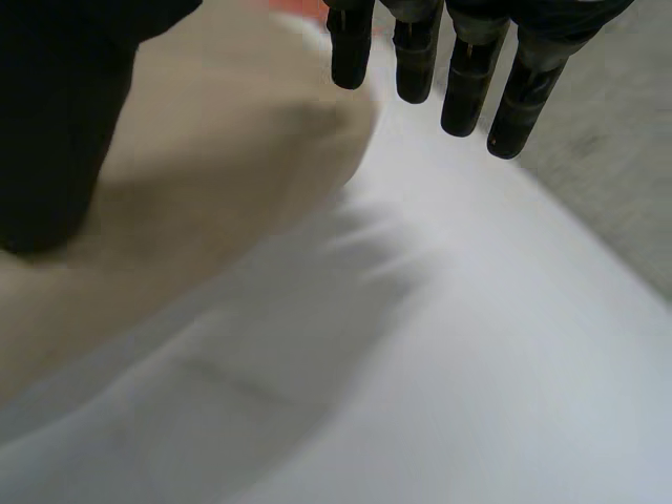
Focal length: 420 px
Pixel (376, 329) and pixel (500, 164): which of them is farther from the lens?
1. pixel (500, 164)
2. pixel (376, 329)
1. pixel (500, 164)
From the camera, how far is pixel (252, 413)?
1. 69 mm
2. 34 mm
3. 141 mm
3. 141 mm
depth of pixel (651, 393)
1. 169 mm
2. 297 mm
2. 297 mm
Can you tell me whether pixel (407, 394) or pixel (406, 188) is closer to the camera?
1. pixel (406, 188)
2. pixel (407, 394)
2. pixel (407, 394)
